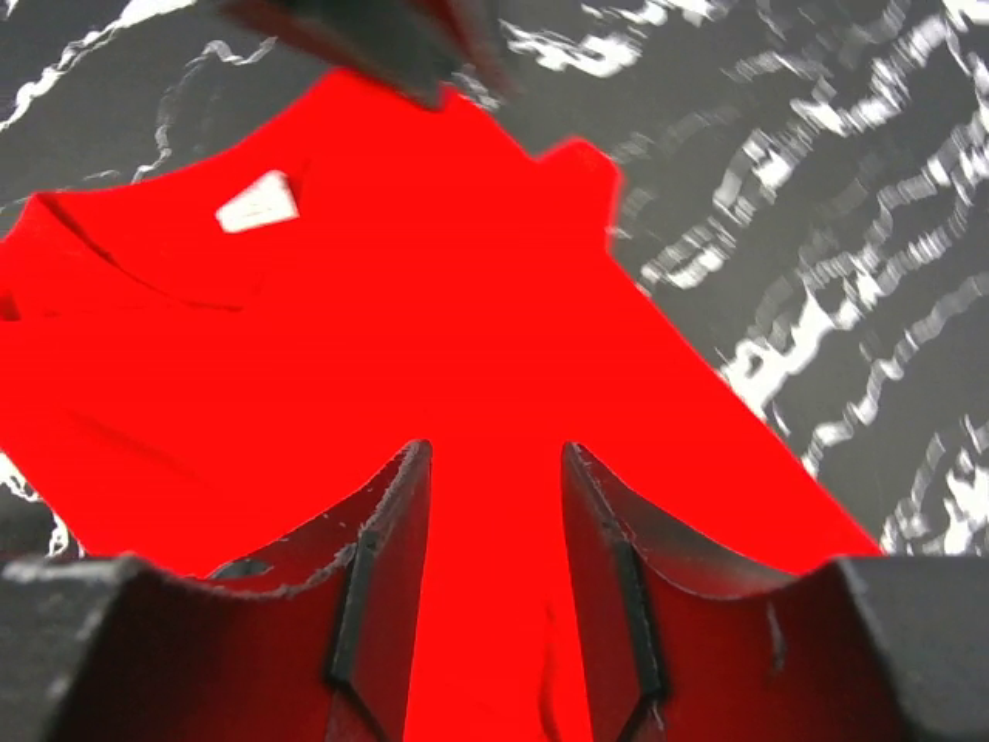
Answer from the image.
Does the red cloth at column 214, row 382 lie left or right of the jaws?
left
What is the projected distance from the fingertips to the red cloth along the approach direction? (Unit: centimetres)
around 6.0 cm
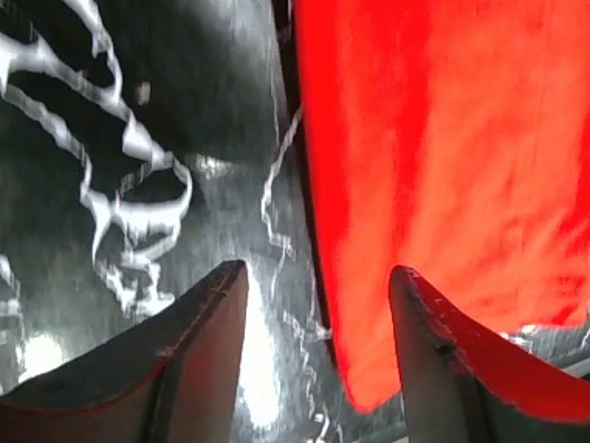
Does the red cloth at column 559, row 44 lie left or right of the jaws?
right
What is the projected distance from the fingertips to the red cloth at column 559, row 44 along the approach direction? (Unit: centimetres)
around 6.6 cm
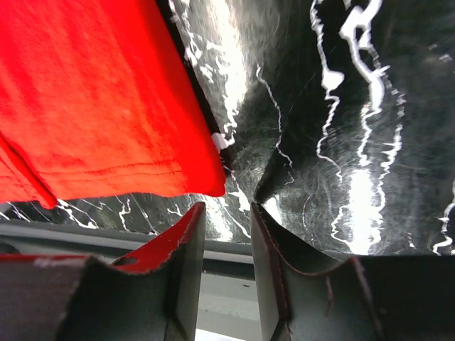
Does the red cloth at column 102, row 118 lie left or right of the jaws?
left
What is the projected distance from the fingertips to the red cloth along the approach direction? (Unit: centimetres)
around 3.1 cm
